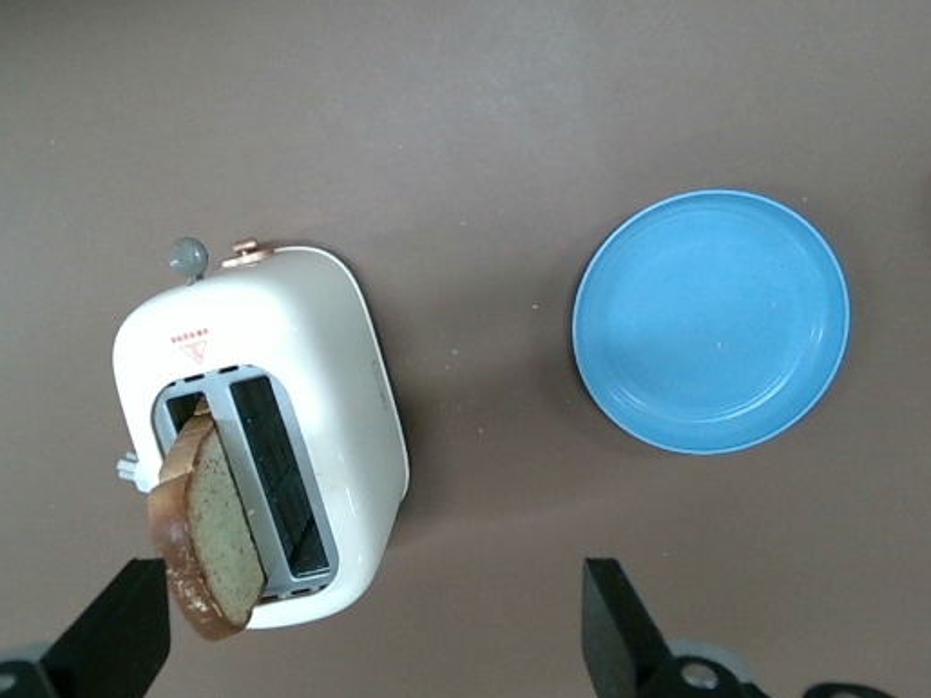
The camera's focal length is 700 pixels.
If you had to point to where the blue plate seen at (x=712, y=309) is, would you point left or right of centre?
right
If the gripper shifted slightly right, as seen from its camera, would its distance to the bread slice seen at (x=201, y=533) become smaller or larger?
larger
